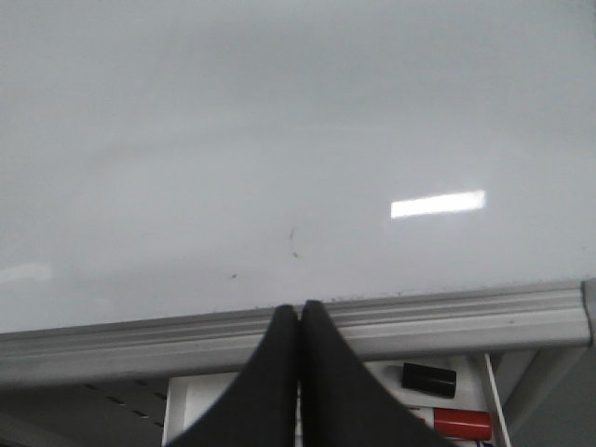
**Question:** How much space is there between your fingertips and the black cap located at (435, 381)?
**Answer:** 7.8 in

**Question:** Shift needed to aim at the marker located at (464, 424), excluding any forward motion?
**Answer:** Right: 3.8 in and down: 5.4 in

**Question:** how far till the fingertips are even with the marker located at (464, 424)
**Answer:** 4.3 in

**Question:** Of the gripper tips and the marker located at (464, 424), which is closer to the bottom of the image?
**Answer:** The marker located at (464, 424)

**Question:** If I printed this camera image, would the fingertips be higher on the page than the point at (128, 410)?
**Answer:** Yes

